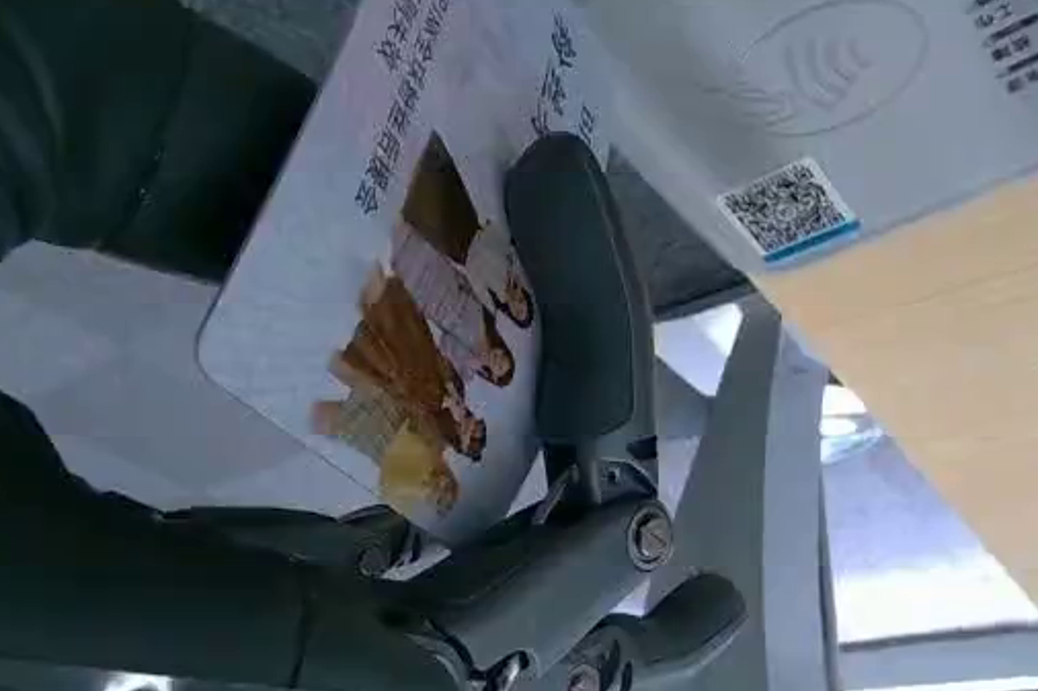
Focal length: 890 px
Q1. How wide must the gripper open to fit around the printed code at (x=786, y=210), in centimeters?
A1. 2.0

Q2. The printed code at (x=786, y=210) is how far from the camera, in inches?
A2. 7.1

